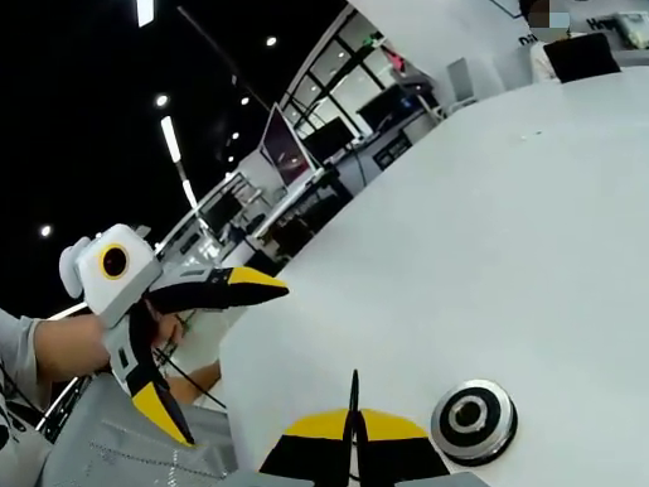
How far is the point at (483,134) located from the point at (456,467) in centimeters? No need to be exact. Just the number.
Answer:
54
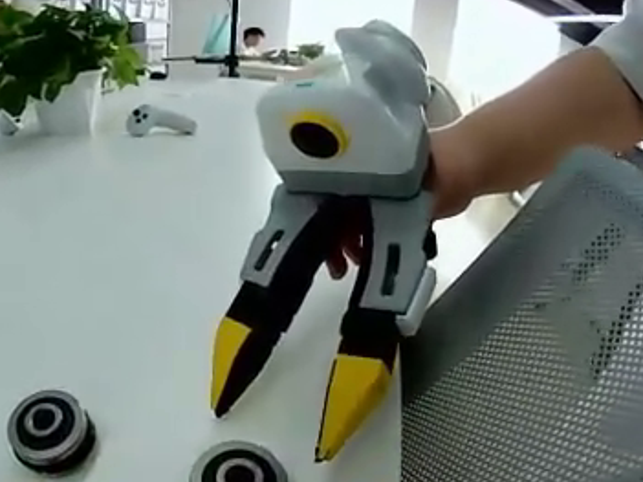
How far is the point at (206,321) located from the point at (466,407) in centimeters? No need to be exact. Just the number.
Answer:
17
